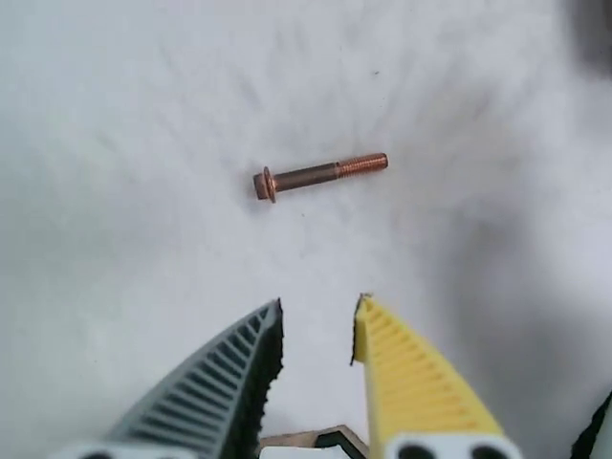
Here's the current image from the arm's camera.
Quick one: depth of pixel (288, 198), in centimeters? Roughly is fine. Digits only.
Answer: 25
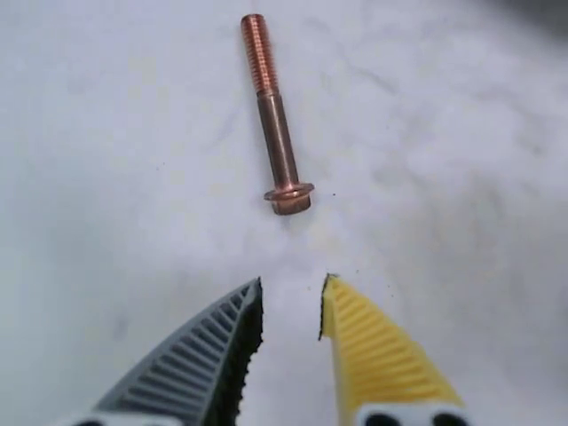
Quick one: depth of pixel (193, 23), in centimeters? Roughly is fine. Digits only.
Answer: 16
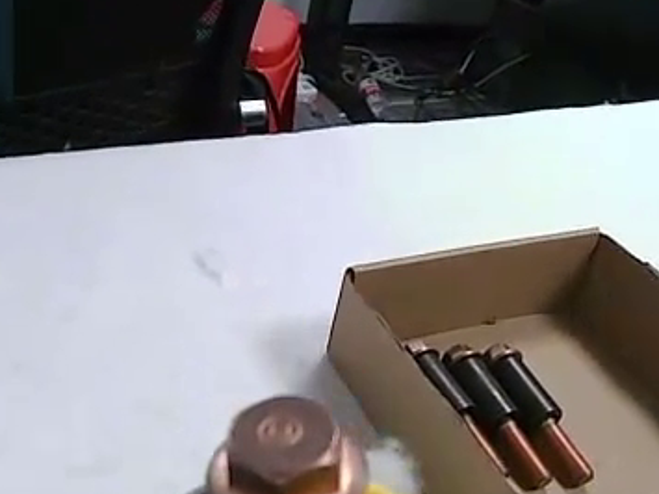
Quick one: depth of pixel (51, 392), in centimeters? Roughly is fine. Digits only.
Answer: 34
